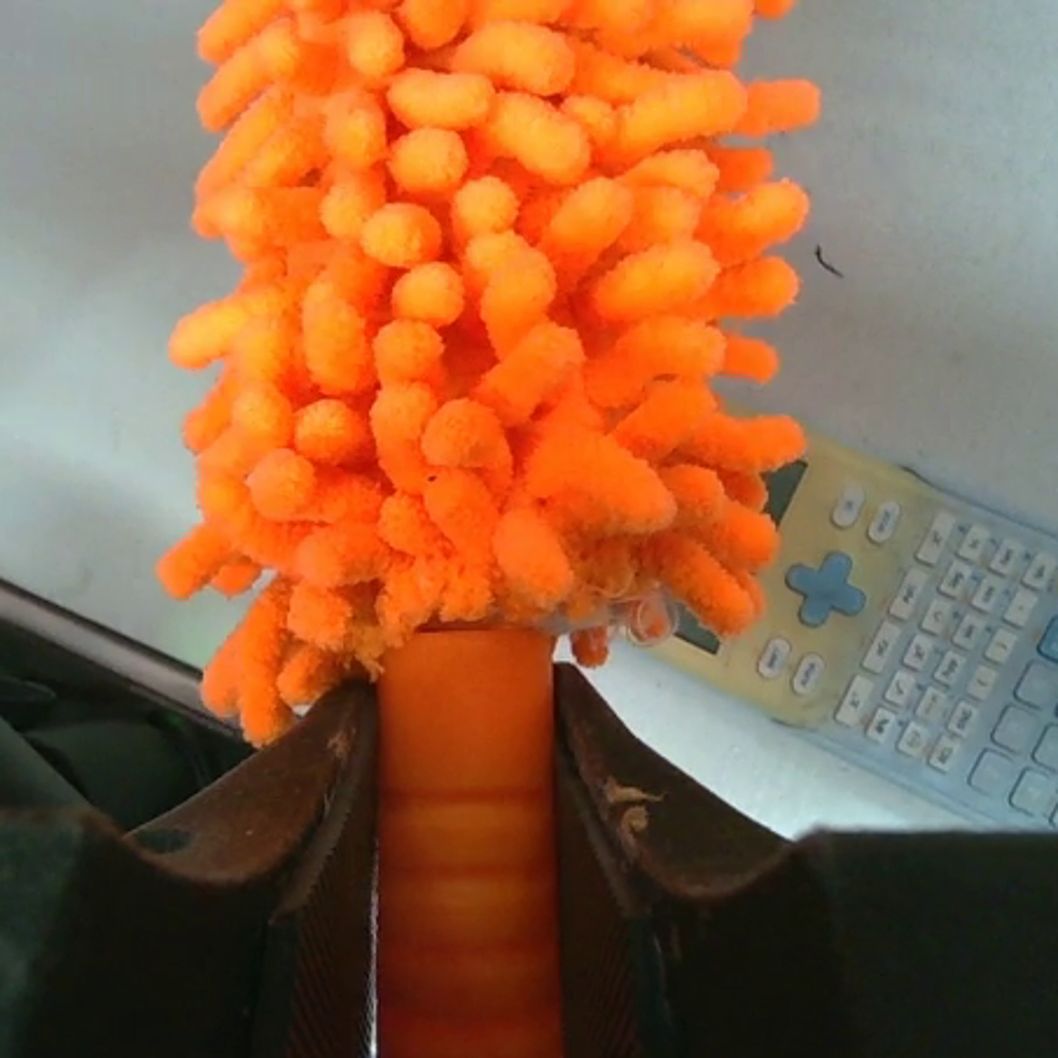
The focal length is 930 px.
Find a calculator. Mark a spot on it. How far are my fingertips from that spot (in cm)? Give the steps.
Where the fingertips would meet: pixel (473, 678), depth ≈ 14.9 cm
Calculator: pixel (996, 666), depth ≈ 24.2 cm
Ahead = object depth − fingertip depth = 24.2 − 14.9 = 9.3 cm
Right of the fingertips ≈ 13.7 cm
Down from the fingertips ≈ 0.8 cm
Straight-line distance = √(ahead² + right² + down²) = √(9.3² + 13.7² + 0.8²) = 16.6 cm
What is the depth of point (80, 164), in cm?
34.4
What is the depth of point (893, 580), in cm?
24.9
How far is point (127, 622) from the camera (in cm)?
33.3
